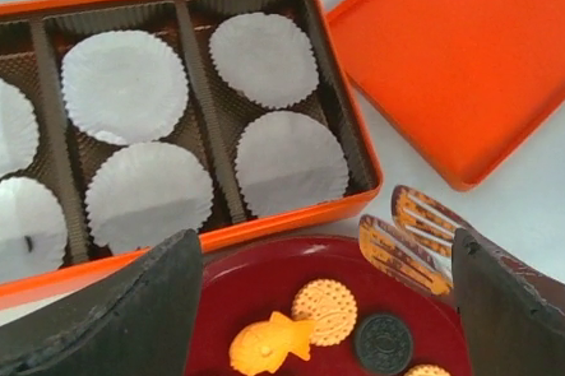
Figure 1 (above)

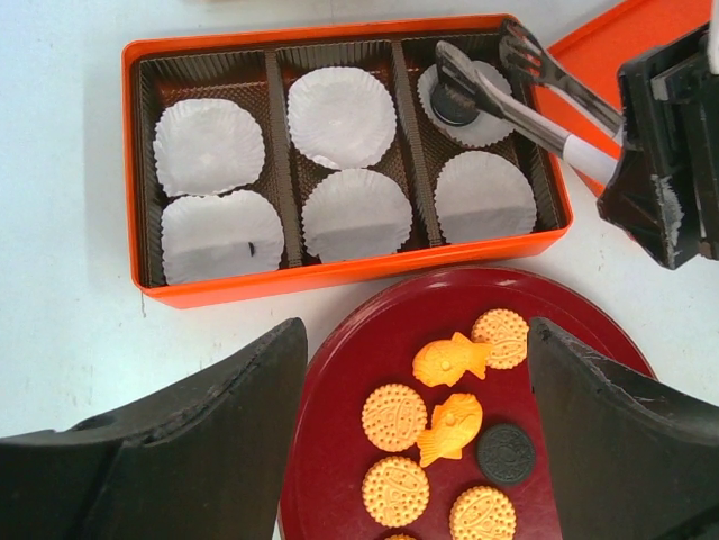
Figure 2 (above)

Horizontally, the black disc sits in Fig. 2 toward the right.
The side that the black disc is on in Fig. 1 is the right.
